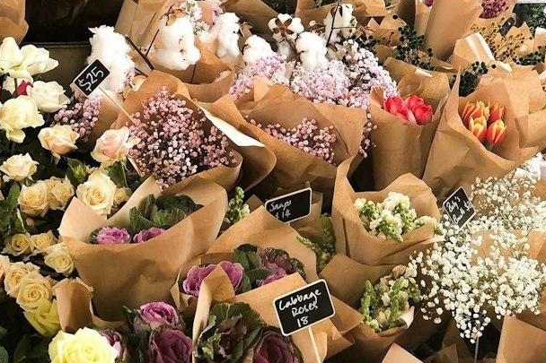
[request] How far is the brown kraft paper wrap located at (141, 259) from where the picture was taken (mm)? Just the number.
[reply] 1964
